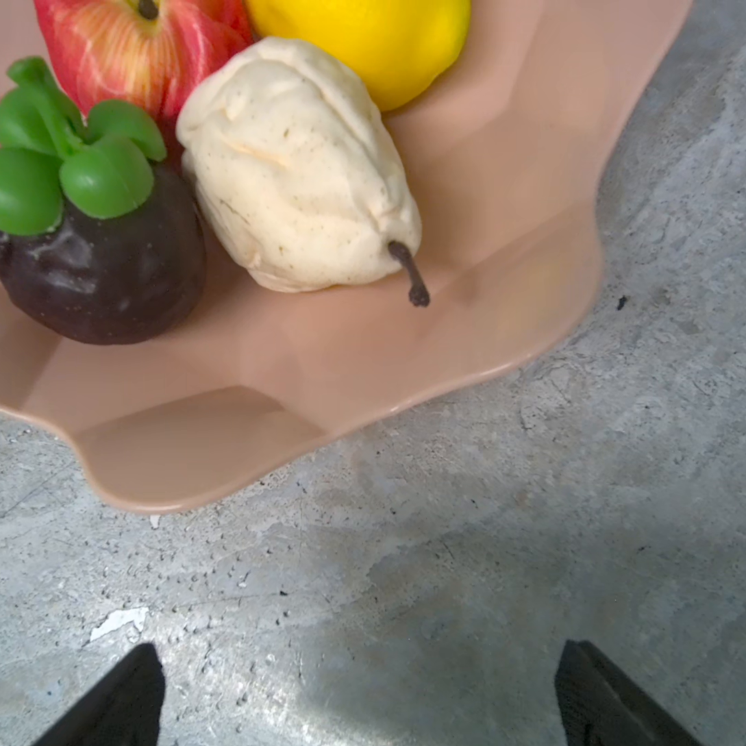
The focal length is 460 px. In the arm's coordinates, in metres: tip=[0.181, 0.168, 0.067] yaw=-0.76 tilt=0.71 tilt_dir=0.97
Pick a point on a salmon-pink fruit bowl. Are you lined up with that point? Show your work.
Salmon-pink fruit bowl: pixel (183, 412)
Spot straight below the gripper: (380, 612)
Gap right in the picture ≈ -0.052 m
Gap up in the picture ≈ 0.056 m
Picture right, in the arm's axes = (cos(yaw), sin(yaw)) = (cos(-0.76), sin(-0.76)) = (0.725, -0.689)
Picture up, in the arm's axes = (-sin(yaw), cos(yaw)) = (0.689, 0.725)
Move = gap right × picture right + gap up × picture up = -0.052 × (0.725, -0.689) + 0.056 × (0.689, 0.725) = (0.001, 0.076) m
Target = tip + move = (0.181, 0.168) + (0.001, 0.076) = (0.182, 0.244) m
Length of the move = √(0.001² + 0.076²) = 0.076 m
Lined up (within 0.02 m)? 0.076 ≥ 0.02, so no
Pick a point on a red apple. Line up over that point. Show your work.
Red apple: pixel (132, 49)
Spot straight below the gripper: (380, 612)
Gap right in the picture ≈ -0.062 m
Gap up in the picture ≈ 0.148 m
Picture right, in the arm's axes = (cos(yaw), sin(yaw)) = (cos(-0.76), sin(-0.76)) = (0.725, -0.689)
Picture up, in the arm's axes = (-sin(yaw), cos(yaw)) = (0.689, 0.725)
Move = gap right × picture right + gap up × picture up = -0.062 × (0.725, -0.689) + 0.148 × (0.689, 0.725) = (0.057, 0.150) m
Target = tip + move = (0.181, 0.168) + (0.057, 0.150) = (0.238, 0.318) m
Length of the move = √(0.057² + 0.150²) = 0.160 m
Lined up before the move (within 0.02 m)? 0.160 ≥ 0.02, so no
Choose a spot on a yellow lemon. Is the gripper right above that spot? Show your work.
Yellow lemon: pixel (397, 41)
Spot straight below the gripper: (380, 612)
Gap right in the picture ≈ 0.012 m
Gap up in the picture ≈ 0.153 m
Picture right, in the arm's axes = (cos(yaw), sin(yaw)) = (cos(-0.76), sin(-0.76)) = (0.725, -0.689)
Picture up, in the arm's axes = (-sin(yaw), cos(yaw)) = (0.689, 0.725)
Move = gap right × picture right + gap up × picture up = 0.012 × (0.725, -0.689) + 0.153 × (0.689, 0.725) = (0.114, 0.103) m
Target = tip + move = (0.181, 0.168) + (0.114, 0.103) = (0.295, 0.271) m
Length of the move = √(0.114² + 0.103²) = 0.154 m
Lined up (within 0.02 m)? 0.154 ≥ 0.02, so no
